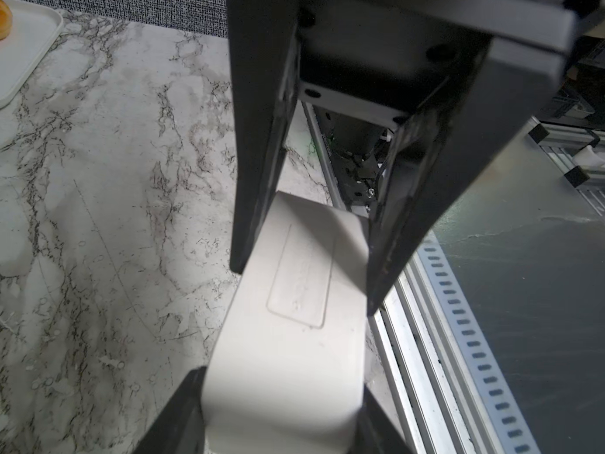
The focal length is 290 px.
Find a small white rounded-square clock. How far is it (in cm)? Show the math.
Pixel: (292, 312)
Opposite edges: (226, 316), (364, 359)
Apparent span = √((364 − 226)² + (359 − 316)²) = 145 px
Real span ≈ 3.6 cm
Depth = focal length × real span / apparent span = 290 × 3.6 / 145 = 7.2 cm
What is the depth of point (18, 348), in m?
0.214
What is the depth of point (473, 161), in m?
0.074
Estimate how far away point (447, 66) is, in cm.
8.0
